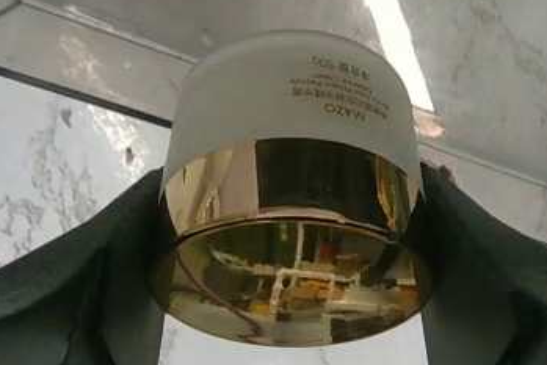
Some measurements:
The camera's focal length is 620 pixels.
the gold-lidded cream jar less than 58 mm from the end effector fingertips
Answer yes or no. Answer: yes
